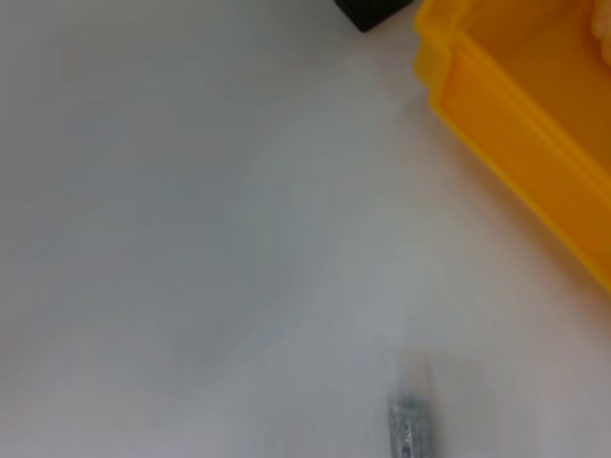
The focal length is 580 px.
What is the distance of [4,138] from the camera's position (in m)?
0.231

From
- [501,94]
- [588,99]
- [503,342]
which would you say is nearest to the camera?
[501,94]

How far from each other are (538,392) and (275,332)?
0.312 feet

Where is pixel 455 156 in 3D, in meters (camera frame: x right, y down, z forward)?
(0.057, -0.029, 0.230)

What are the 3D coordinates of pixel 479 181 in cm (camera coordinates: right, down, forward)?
(6.6, -1.9, 22.7)

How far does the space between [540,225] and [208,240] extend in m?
0.127

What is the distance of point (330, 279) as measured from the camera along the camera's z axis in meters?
0.216

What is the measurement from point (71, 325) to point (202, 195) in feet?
0.220

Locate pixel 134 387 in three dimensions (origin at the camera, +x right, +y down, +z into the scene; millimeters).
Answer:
(-62, 55, 205)

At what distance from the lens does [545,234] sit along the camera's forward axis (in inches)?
8.70

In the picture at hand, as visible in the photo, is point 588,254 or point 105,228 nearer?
point 588,254

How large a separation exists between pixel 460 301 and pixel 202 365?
9.6 centimetres

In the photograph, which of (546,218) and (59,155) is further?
(59,155)

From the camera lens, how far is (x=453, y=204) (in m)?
0.224

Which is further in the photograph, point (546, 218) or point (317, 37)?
point (317, 37)

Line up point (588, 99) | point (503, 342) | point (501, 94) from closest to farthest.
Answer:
point (501, 94) < point (503, 342) < point (588, 99)

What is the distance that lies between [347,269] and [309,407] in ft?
0.168

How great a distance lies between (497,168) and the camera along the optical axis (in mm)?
197

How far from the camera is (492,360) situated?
8.18 inches

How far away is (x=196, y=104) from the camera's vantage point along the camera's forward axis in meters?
0.235

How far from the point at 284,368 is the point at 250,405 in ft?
0.056

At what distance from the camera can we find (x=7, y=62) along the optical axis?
0.240 metres

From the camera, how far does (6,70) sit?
23.9 centimetres
